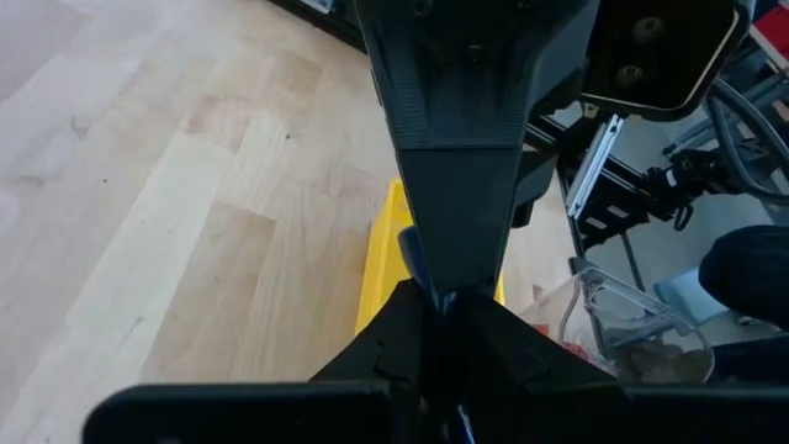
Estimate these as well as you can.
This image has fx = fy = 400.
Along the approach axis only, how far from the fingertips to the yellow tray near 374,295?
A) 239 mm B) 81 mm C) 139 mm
C)

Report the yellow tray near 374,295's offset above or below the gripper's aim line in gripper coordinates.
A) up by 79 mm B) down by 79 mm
B)

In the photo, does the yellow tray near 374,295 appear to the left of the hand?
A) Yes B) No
A)

